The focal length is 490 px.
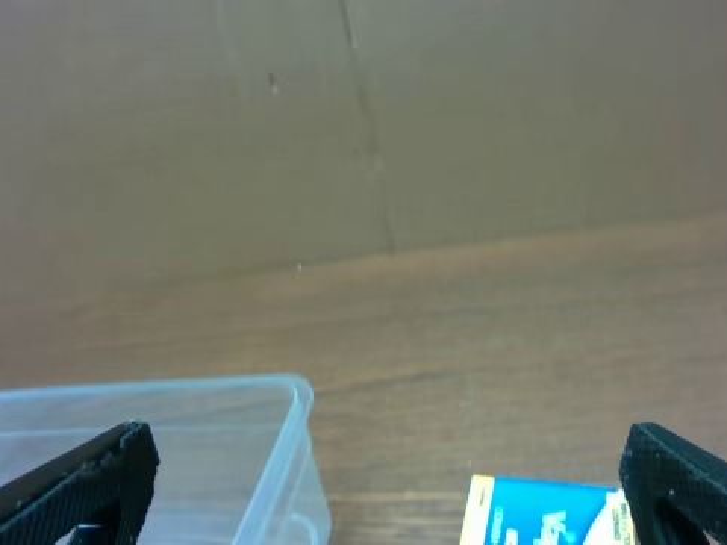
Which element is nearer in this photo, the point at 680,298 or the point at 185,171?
the point at 680,298

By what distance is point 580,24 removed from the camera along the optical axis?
0.491m

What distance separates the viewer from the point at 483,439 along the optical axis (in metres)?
0.331

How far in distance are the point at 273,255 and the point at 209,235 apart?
90mm

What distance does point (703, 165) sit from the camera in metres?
0.533

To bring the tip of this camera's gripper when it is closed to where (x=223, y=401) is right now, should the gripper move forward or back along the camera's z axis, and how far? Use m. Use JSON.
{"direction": "forward", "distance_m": 0.191}

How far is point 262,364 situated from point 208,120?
31.2 cm

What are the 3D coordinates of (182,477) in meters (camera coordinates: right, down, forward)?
(-0.120, 0.137, 0.331)

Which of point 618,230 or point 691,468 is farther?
point 618,230

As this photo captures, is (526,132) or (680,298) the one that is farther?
(526,132)

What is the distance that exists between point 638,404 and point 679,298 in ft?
0.483

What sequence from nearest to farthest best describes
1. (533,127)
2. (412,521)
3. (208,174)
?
(412,521)
(533,127)
(208,174)

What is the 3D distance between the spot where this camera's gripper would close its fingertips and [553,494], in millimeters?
200

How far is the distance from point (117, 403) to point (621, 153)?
21.48 inches

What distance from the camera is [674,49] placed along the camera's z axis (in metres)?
0.486

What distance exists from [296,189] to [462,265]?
0.228 m

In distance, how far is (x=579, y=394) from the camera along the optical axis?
34.9 cm

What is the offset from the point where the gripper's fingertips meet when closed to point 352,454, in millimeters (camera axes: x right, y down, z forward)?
(-11, 94, 250)

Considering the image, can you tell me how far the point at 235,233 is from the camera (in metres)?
0.664

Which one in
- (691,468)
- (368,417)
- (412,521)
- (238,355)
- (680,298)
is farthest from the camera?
(238,355)

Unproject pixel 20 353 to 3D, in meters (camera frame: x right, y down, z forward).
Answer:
(-0.419, 0.099, 0.613)

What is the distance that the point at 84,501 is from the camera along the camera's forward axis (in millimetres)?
77

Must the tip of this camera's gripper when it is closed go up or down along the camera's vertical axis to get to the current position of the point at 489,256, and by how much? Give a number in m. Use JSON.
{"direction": "up", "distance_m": 0.053}

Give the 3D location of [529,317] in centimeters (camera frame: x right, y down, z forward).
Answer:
(15.3, 4.1, 44.8)

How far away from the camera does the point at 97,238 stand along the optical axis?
70.0 centimetres

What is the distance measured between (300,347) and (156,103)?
1.157 feet

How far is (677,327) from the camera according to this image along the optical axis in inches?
15.30
